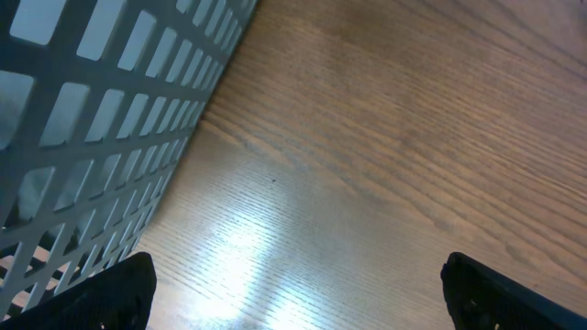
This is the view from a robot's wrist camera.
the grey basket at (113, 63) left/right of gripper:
Left.
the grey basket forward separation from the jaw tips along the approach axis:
5.6 centimeters.
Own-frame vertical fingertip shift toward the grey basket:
Up.
